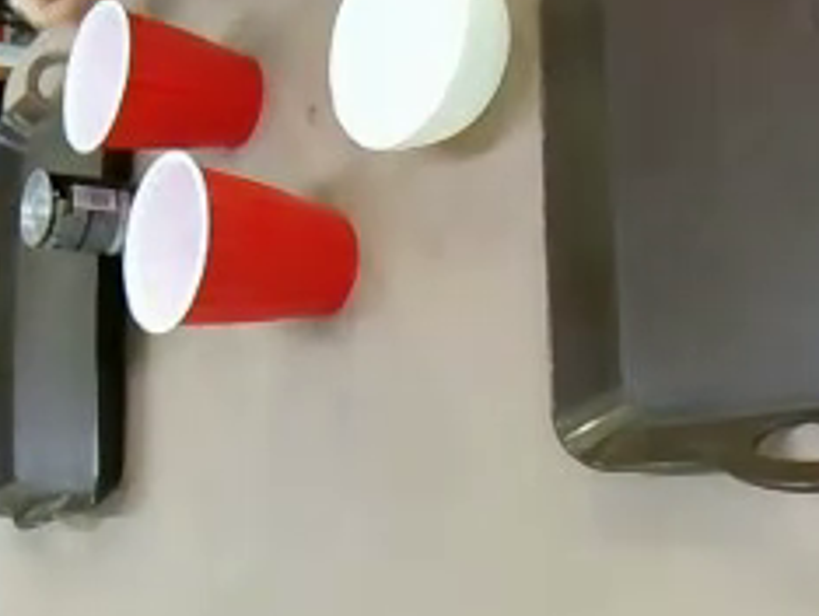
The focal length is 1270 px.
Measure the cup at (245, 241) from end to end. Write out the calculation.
Real span ≈ 12.9 cm
Endpoints: (127, 241), (355, 241)
Span in pixels = 355 − 127 = 228 px
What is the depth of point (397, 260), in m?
0.682
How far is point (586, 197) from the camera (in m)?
0.546
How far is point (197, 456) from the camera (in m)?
0.855
